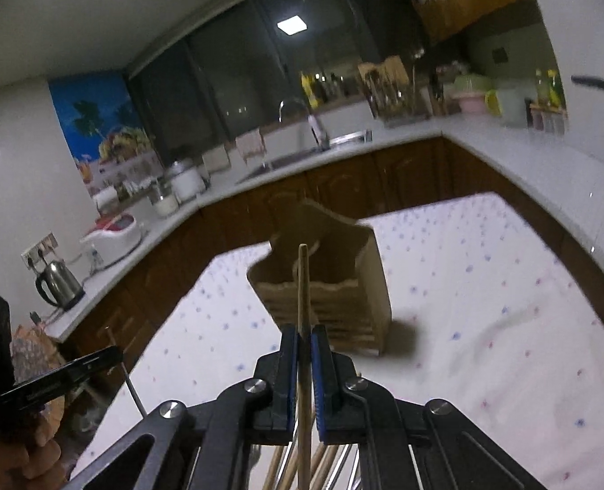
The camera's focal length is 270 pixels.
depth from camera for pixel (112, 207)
about 154.4 centimetres
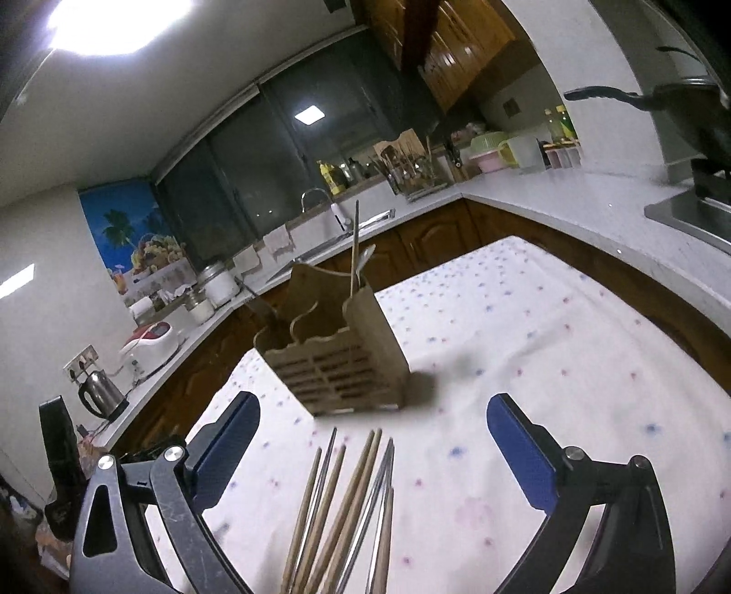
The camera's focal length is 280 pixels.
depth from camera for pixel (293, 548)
about 18.7 centimetres
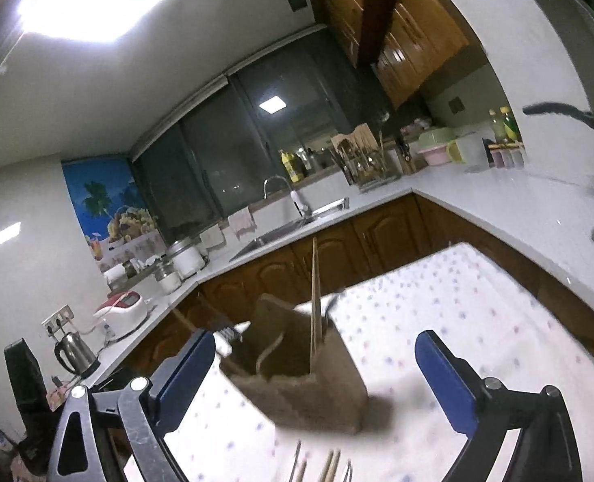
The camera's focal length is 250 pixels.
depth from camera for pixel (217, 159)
about 207.6 centimetres
